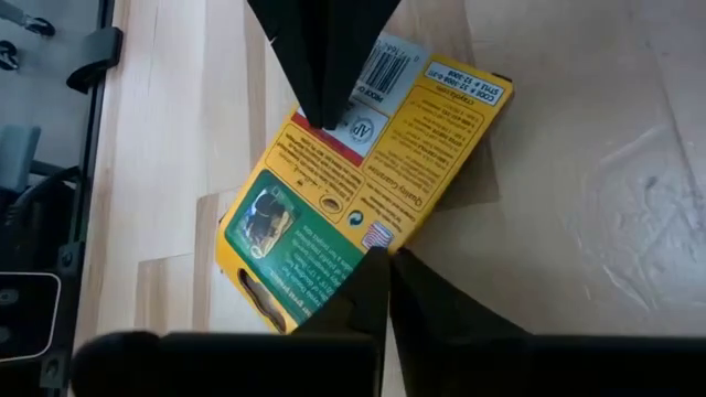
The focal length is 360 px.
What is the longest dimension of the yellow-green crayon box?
0.104m

